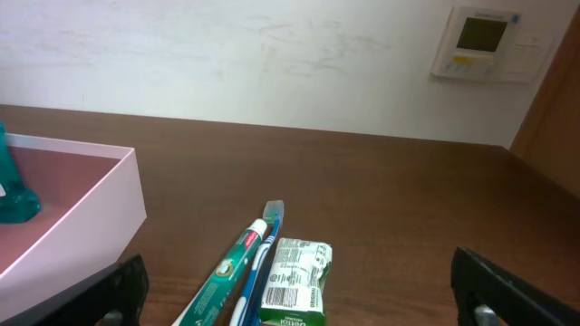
[INFO] the toothbrush at (x=273, y=216) left/right of gripper: left
[INFO] side shift to align with the green packet at (x=291, y=308): 0.1 inches right
[INFO] end effector to the green packet at (x=291, y=308) axial: 3.6 inches
[INFO] the green packet at (x=291, y=308) height off gripper centerline, wrist view: 5.2 inches down
[INFO] the blue bottle at (x=19, y=200) offset left or right: 11.2 inches left
